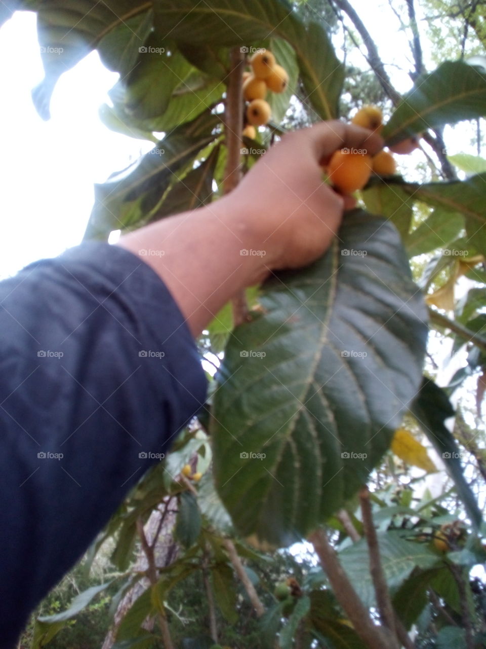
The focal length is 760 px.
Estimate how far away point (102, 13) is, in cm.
68.0
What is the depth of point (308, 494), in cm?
47.1
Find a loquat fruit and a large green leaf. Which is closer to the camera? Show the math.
Loquat fruit: at (349, 171), depth: about 62.0 cm
Large green leaf: at (319, 384), depth: about 48.4 cm
Compare the depths: 48.4 < 62.0
Closer: large green leaf
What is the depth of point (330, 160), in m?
0.630
